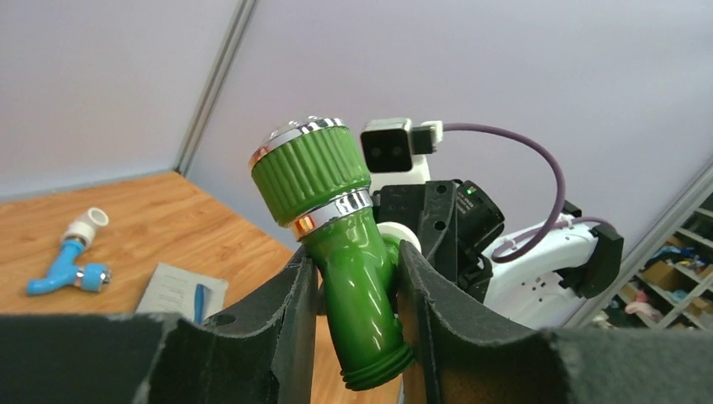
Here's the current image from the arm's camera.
What distance separates the point at (x=302, y=139) from the camera (mm)?
Answer:
119
What distance separates the point at (x=378, y=18) from the camera (mm)?
Answer:
782
What distance separates the point at (x=446, y=258) from the camera (mm)?
Answer:
249
What distance separates the point at (x=553, y=49) from the camera (mm)?
Answer:
718
What distance separates the point at (x=173, y=264) from the camera (mm)?
Answer:
636
